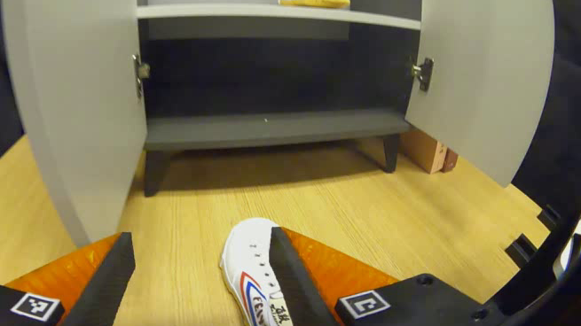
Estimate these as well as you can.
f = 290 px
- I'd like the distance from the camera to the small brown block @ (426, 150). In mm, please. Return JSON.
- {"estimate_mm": 528}
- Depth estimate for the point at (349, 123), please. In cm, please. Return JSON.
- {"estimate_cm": 44.6}
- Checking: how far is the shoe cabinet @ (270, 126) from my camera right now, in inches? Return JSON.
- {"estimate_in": 16.3}
